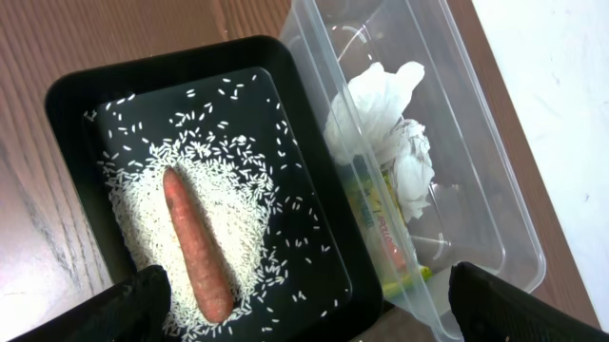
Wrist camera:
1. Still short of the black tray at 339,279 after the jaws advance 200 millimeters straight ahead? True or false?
False
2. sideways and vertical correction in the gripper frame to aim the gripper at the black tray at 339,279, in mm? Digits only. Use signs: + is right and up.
(+32, -156)
